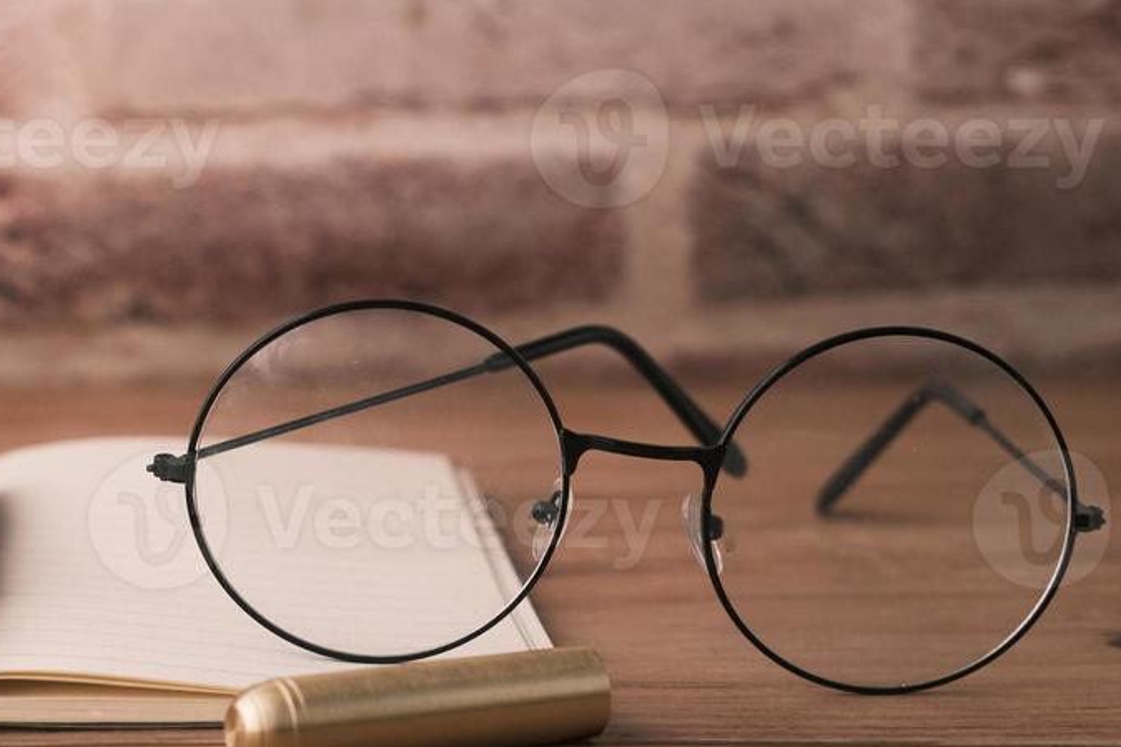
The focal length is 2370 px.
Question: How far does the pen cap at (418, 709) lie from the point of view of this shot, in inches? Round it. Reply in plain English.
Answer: Estimated at 13 inches.

